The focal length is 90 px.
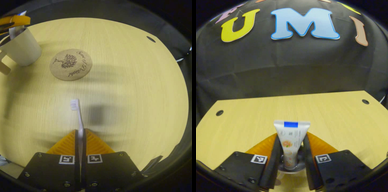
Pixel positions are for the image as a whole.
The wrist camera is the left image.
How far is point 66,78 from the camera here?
153 millimetres

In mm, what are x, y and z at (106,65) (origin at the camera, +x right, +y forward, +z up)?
(26, 178, 76)

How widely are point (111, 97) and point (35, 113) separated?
152 millimetres

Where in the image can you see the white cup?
(22, 48)

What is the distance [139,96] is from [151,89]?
48 mm

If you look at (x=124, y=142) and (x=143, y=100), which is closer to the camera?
(x=124, y=142)

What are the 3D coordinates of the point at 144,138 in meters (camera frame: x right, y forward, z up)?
(0.121, 0.155, -0.110)

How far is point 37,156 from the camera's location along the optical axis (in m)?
0.050

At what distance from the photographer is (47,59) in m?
0.164

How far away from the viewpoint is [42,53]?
0.167 m

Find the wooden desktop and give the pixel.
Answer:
[135, 93]

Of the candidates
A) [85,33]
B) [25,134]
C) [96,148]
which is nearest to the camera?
[96,148]

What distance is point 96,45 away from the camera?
0.627 ft

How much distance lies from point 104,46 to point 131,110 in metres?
0.188

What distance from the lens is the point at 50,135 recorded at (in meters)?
0.128

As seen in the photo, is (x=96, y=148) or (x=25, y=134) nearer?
(x=96, y=148)

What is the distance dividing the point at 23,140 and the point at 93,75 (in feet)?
0.738

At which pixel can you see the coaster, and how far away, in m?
(71, 64), 0.161 m

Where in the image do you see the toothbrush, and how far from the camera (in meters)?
(78, 117), 0.142 meters

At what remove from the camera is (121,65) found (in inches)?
7.24

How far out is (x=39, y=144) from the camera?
11.8cm
